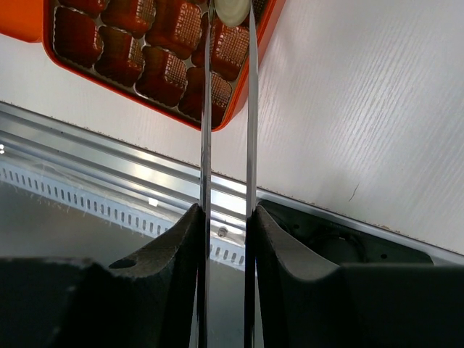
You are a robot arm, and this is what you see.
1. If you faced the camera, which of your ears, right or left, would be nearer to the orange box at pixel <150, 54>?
Right
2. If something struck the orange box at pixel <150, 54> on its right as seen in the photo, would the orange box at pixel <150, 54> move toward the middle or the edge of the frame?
The edge
